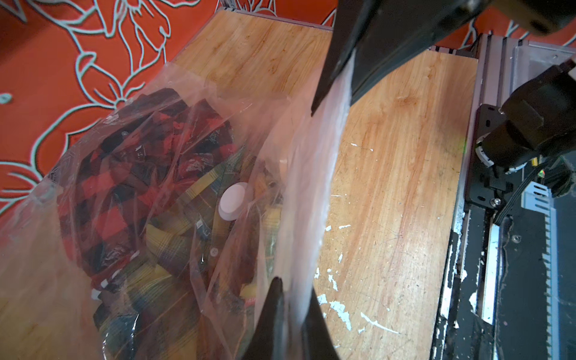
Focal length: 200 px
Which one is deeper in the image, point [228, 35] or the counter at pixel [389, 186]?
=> Point [228, 35]
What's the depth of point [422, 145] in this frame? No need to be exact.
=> 37 centimetres
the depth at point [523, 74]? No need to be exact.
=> 40 centimetres
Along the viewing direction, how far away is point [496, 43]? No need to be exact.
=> 44 centimetres
